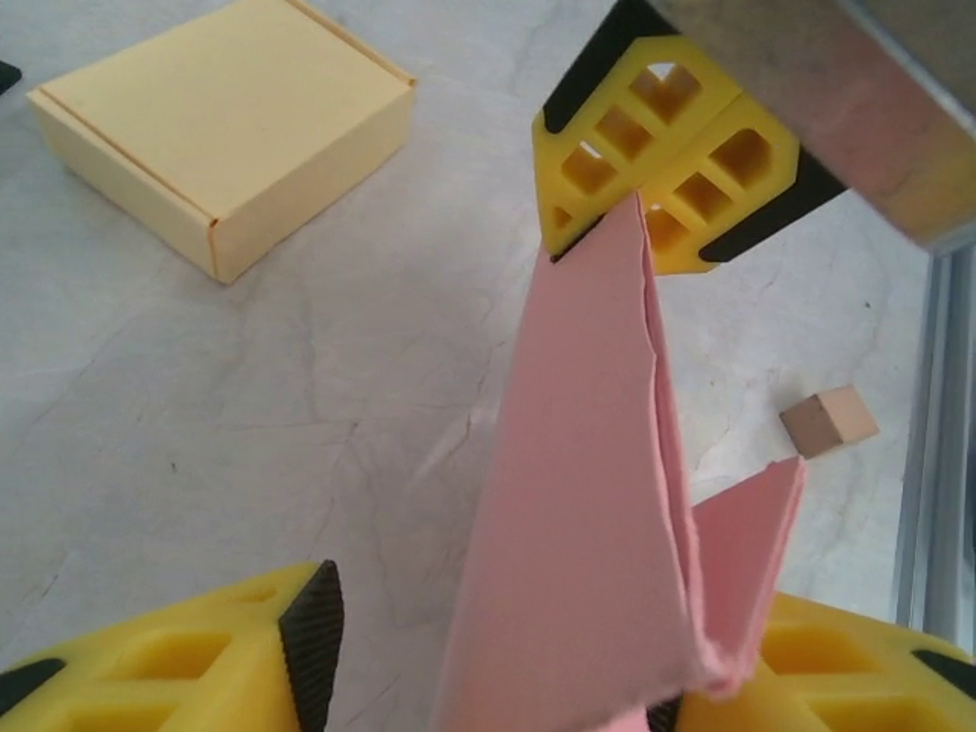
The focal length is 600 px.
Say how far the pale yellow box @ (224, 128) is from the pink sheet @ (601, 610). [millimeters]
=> I'd say 290 millimeters.
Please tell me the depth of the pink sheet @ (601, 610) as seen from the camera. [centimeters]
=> Roughly 5.6 centimeters.
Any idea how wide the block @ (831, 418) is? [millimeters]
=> Around 30 millimeters, I'd say.
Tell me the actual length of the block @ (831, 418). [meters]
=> 0.042 meters, roughly.
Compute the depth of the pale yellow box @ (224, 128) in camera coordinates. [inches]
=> It's roughly 10.9 inches from the lens.
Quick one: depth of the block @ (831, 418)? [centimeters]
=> About 32.1 centimeters.
